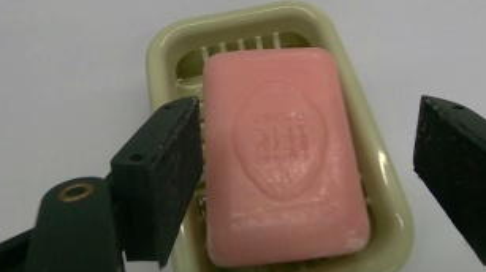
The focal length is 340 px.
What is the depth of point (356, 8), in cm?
20.1
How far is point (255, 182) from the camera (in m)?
0.113
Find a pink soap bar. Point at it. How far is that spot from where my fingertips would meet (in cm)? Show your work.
Where the fingertips would meet: at (301, 122), depth ≈ 11.4 cm
Pink soap bar: at (287, 214), depth ≈ 11.0 cm
Forward = object depth - fingertip depth = 11.0 - 11.4 = -0.4 cm
Right of the fingertips ≈ -0.5 cm
Down from the fingertips ≈ 2.9 cm
Straight-line distance = √(forward² + right² + down²) = √((-0.4)² + (-0.5)² + 2.9²) = 3.0 cm
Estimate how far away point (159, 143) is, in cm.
7.4
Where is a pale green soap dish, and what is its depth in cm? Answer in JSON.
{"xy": [282, 24], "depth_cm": 16.4}
